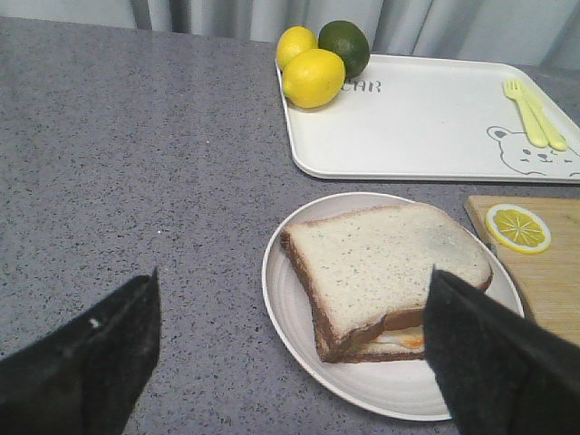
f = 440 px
> Depth to the bread @ column 381, row 258, please. [m]
If it isn't there, say 'none'.
I'd estimate 0.324 m.
> Depth to the lemons @ column 313, row 76, please. [m]
If it isn't there, say 'none'.
I'd estimate 0.505 m.
> Does pixel column 321, row 402 or pixel column 156, row 349 sit farther from the camera?
I think pixel column 321, row 402.
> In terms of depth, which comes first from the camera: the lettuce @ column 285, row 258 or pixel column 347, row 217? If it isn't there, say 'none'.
none
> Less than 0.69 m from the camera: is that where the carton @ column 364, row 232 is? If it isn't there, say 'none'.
none
> What's the as-the-crow-flies distance from pixel column 391, row 408 to pixel column 458, row 141? [m]
~0.344 m
